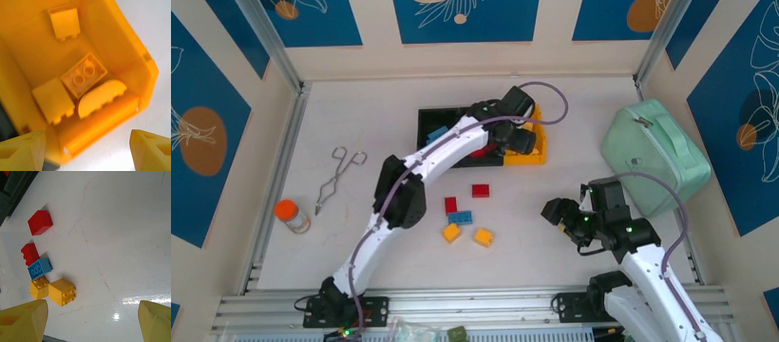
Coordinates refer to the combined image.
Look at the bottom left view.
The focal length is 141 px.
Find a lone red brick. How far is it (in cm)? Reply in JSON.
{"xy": [40, 222], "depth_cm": 25.1}
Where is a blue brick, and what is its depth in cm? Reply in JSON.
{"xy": [39, 268], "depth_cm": 29.7}
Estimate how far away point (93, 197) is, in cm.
19.4
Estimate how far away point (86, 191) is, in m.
0.20
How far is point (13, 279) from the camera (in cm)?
46.7
